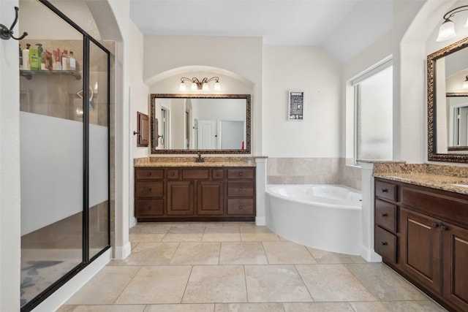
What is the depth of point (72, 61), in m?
1.995
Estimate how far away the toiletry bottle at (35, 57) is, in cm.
173.8
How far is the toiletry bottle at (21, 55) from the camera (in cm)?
160.0
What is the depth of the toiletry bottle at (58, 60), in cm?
193.7
